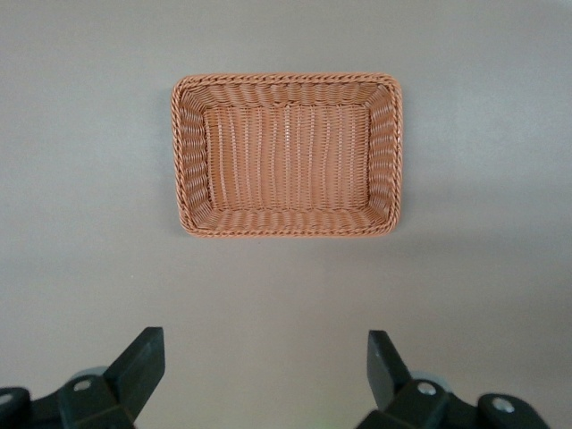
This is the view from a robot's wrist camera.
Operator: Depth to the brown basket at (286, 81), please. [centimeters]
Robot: It's about 51.3 cm away.
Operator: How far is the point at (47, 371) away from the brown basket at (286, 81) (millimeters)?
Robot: ~689 mm
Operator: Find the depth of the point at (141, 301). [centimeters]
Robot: It's about 63.4 cm away.
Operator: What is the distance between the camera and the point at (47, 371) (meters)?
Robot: 0.656 m or so.
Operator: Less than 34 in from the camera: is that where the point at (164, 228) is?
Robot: yes
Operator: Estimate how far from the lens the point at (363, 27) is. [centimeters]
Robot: About 55.8 cm from the camera.
